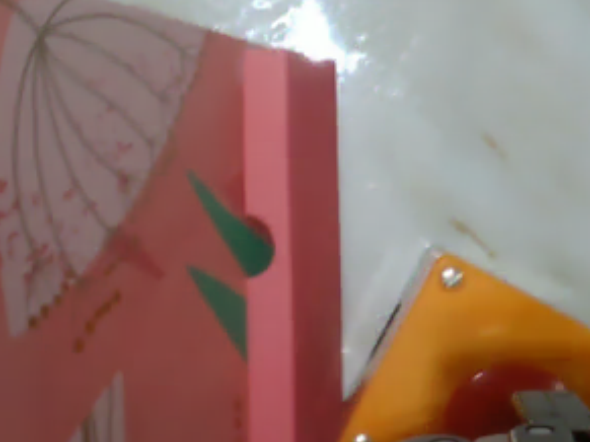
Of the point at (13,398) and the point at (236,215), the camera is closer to the point at (13,398).
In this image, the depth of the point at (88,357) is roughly 25 centimetres.
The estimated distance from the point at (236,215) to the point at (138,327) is 6 centimetres.
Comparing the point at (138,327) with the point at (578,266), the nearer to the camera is the point at (138,327).
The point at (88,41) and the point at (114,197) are 4 centimetres apart.
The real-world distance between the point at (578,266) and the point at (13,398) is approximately 20 centimetres.
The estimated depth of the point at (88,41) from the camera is 25 centimetres.
